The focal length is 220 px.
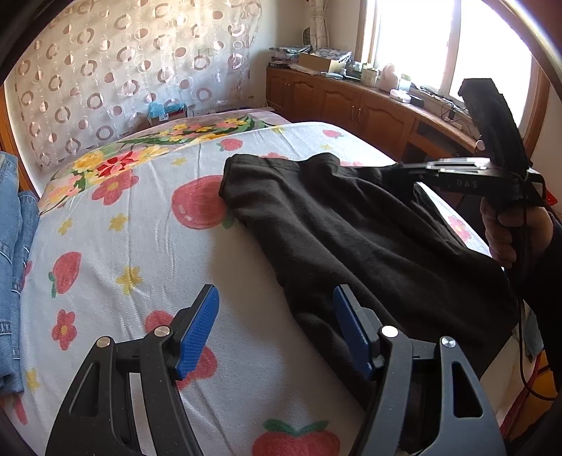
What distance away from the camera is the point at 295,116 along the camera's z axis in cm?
160.1

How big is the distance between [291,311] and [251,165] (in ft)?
0.47

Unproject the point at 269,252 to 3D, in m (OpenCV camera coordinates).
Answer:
(-0.004, 0.011, 0.154)

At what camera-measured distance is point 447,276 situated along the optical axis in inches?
5.60

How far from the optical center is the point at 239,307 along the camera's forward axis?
0.446ft

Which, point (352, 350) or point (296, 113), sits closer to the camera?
point (352, 350)

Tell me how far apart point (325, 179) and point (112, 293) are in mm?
217

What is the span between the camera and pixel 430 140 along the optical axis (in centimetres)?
83.2

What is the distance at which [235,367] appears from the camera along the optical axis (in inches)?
4.32

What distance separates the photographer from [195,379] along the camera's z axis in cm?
10.2

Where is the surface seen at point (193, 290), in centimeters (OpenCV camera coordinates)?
(-5.7, 3.8, 14.1)

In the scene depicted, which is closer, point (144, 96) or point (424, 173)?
point (424, 173)

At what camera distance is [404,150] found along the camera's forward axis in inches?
39.39

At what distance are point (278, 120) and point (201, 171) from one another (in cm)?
104.1

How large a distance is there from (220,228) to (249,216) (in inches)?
1.14

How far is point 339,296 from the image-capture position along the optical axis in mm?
101

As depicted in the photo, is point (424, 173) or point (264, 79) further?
point (264, 79)

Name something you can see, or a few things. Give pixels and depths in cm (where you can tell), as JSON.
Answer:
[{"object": "black pants", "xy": [351, 225], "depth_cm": 17.9}, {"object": "window", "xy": [474, 53]}, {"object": "strawberry-print sheet", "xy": [141, 218], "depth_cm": 18.1}]
